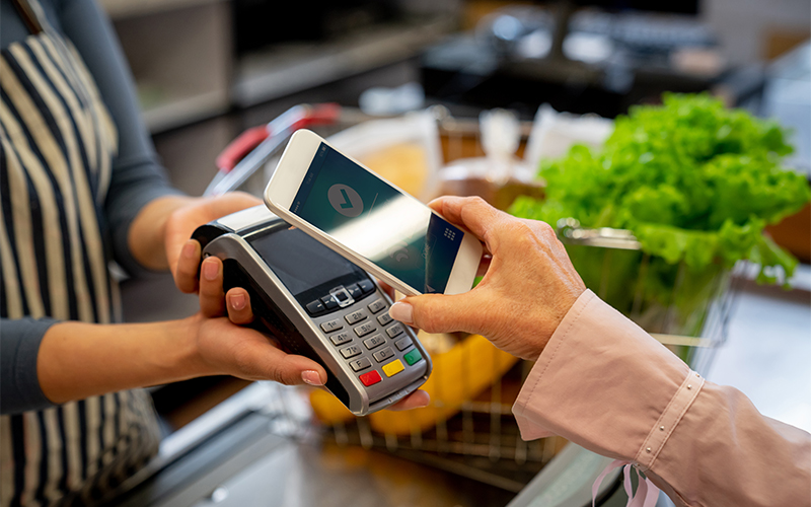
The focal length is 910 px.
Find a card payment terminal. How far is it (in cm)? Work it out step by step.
Position in the image: (318, 307)
Edges: (221, 218), (412, 390)
Span in pixels = √((412 − 221)² + (390 − 218)²) = 257 px
Real span ≈ 15.2 cm
Distance from the camera = focal length × real span / span in pixels = 910 × 15.2 / 257 = 53.8 cm
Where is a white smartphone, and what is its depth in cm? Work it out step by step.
Position in the image: (370, 219)
Edges: (279, 164), (471, 282)
Span in pixels = √((471 − 279)² + (282 − 164)²) = 225 px
Real span ≈ 13.3 cm
Distance from the camera = focal length × real span / span in pixels = 910 × 13.3 / 225 = 53.8 cm
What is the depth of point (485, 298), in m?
0.509
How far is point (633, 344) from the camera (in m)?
0.500
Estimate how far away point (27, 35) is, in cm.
73.8
